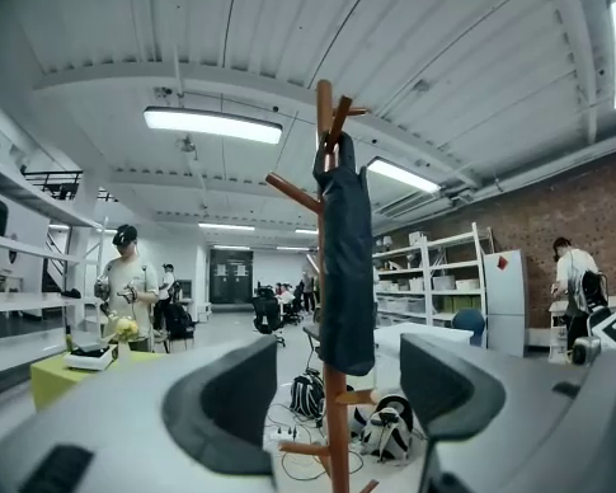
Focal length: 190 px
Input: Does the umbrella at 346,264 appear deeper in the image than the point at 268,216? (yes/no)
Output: No.
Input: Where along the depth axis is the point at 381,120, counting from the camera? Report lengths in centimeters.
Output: 158.4 centimeters.
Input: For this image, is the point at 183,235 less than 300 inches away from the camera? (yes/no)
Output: Yes.
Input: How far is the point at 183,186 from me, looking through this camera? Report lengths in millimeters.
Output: 2629 millimeters.
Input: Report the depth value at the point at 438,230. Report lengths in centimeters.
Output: 322.1 centimeters.
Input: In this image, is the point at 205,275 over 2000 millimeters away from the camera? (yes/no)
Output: Yes.
